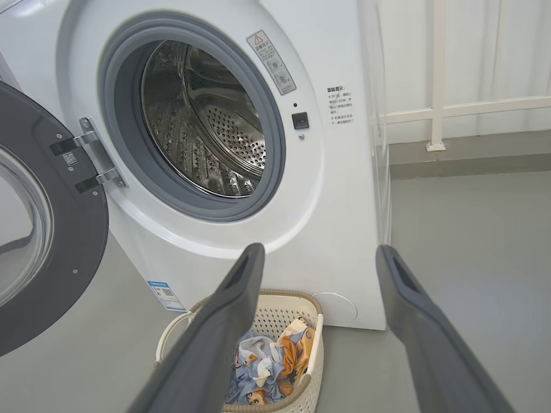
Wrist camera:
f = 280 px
Estimate depth: the point at x=354, y=319.

55.3 cm.

How far away from the viewer does the point at x=131, y=51 sit?

42.9 cm.

Work out how far the point at x=362, y=195 is from the camera's viewpoint.

39.6 cm.

whats closer to the camera the point at x=104, y=355 or the point at x=132, y=222

The point at x=132, y=222.

how far between the point at x=362, y=195 and the point at x=132, y=222

47.6 cm.

What's the distance from my viewpoint to the point at x=52, y=361?

74.8 cm.

Between the point at x=354, y=319 and the point at x=131, y=51, how far is it?

59.2 cm.

